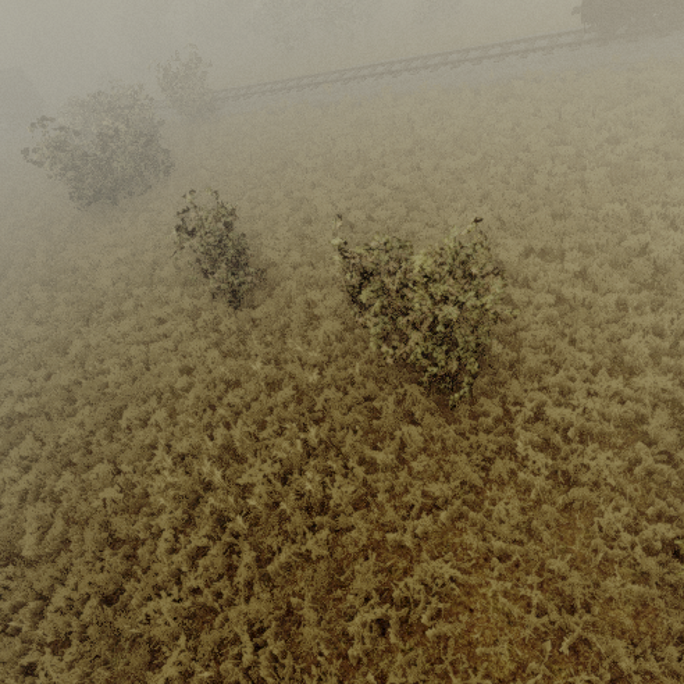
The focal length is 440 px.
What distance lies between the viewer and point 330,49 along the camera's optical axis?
31.3m

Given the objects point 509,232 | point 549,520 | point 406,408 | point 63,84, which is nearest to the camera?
point 549,520

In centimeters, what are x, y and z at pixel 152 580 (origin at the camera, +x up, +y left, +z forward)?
(-421, 339, 827)

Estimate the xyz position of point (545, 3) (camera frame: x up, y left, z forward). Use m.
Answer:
(19.99, -12.02, 24.80)

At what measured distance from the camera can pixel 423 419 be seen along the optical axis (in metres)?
8.80

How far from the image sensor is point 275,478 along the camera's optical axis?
9056 mm

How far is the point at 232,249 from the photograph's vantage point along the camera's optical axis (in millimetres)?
12624

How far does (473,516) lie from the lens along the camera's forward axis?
25.3ft

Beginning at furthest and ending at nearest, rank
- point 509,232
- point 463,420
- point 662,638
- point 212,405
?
point 509,232 → point 212,405 → point 463,420 → point 662,638

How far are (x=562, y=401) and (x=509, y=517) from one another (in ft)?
7.65

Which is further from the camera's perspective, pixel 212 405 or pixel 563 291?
pixel 212 405

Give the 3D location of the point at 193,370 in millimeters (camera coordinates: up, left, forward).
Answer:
(-752, 4098, 12355)

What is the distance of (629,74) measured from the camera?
16.1 meters

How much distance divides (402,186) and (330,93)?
11841mm

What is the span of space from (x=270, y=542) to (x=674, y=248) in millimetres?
10517

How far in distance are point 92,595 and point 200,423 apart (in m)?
3.67

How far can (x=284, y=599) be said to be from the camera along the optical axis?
311 inches

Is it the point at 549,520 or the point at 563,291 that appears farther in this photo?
the point at 563,291

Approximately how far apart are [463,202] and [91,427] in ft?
40.1

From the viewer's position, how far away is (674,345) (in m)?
8.89

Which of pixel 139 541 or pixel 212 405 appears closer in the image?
pixel 139 541

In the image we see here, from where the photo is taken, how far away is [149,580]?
26.7 ft

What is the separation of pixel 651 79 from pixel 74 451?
22051 mm
